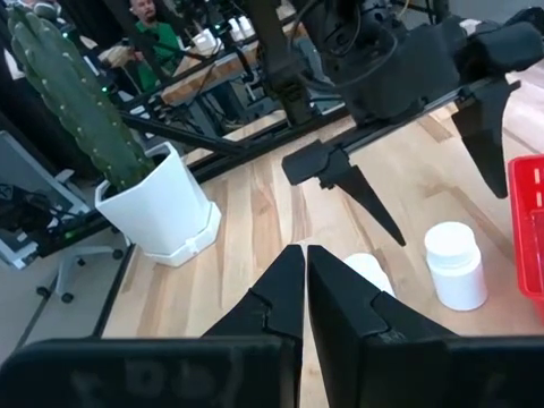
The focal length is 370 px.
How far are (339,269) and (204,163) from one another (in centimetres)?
70.5

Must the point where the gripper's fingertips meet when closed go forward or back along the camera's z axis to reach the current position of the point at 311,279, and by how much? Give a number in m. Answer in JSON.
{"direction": "back", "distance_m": 0.018}

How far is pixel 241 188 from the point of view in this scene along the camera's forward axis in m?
0.648

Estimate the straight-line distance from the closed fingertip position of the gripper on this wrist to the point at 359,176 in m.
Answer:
0.161

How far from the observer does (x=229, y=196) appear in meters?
0.647

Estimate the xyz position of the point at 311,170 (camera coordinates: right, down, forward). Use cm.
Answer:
(2.7, -2.3, 25.6)

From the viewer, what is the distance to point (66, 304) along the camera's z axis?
7.816 ft

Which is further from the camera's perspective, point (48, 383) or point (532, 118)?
point (532, 118)

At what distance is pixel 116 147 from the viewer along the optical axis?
48.0 cm

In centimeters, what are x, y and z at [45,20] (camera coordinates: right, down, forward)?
(-24.9, -20.2, 40.5)

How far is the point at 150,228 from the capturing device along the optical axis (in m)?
0.510

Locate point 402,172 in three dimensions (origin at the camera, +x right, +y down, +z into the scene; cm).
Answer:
(17.2, -4.1, 48.1)

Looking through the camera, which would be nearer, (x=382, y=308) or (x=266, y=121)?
(x=382, y=308)

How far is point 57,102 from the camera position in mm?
434

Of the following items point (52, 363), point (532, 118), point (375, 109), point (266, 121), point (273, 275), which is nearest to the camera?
point (52, 363)

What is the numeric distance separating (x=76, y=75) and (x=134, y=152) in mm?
115

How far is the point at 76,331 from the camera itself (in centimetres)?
208.9

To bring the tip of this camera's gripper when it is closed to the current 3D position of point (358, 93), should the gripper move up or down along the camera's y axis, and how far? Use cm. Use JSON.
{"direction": "up", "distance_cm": 9.4}

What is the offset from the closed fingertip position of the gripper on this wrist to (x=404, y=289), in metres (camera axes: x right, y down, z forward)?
(0.113, 0.063, 0.239)

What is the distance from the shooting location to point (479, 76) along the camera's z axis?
0.252 m

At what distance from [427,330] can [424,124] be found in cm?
54.5

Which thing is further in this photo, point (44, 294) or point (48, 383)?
point (44, 294)

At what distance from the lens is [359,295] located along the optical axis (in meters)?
0.073

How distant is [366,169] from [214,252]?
248 millimetres

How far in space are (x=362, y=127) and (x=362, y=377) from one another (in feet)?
0.755

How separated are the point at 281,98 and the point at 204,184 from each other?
22.4cm

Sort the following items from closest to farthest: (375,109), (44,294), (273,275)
(273,275), (375,109), (44,294)
